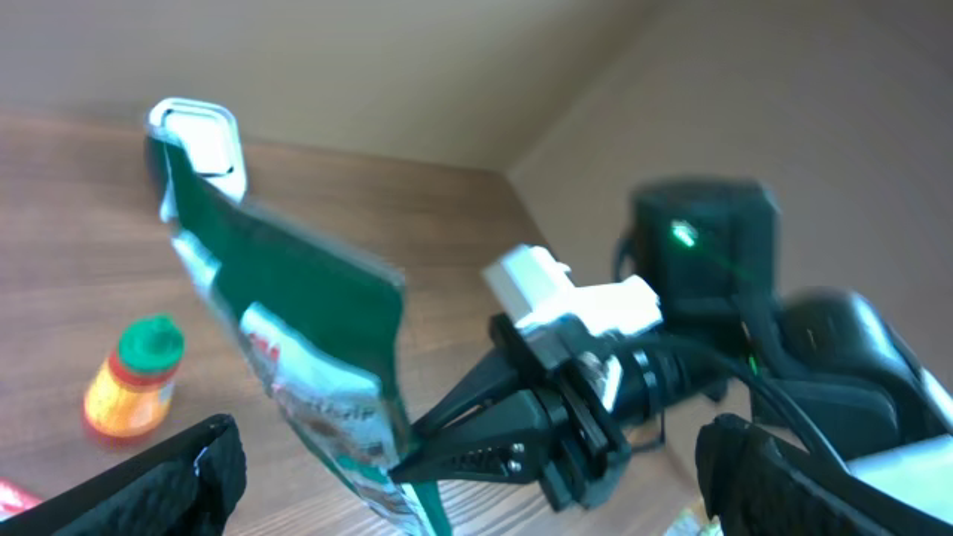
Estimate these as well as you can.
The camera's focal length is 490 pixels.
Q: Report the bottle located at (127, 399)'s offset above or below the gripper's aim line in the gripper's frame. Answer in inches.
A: 6.7 inches down.
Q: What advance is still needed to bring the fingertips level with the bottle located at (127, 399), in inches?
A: 8.0 inches.
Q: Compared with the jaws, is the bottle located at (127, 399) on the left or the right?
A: Left.
